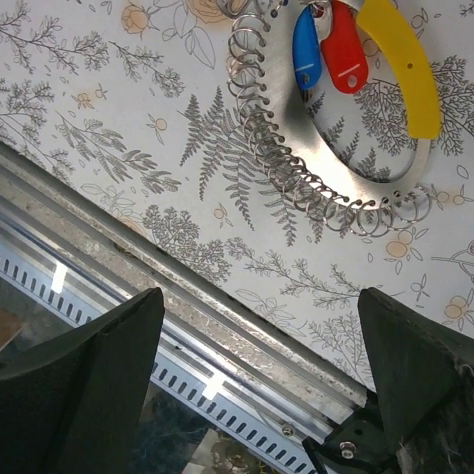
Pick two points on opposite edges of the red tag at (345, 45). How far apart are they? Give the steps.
Physical size ~ 2.1 cm
Endpoints: (322, 53), (359, 41)
Size in the image = sqrt((359 - 322)**2 + (53 - 41)**2) = 39 px
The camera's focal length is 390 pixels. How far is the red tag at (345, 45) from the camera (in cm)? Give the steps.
Depth = focal length * physical size / size in the image = 390 * 2.1 / 39 = 21.0 cm
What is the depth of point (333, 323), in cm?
29.2
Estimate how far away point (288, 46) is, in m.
0.22
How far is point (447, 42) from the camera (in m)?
0.20
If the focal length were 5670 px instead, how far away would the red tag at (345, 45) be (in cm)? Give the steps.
Depth = focal length * physical size / size in the image = 5670 * 2.1 / 39 = 305.3 cm
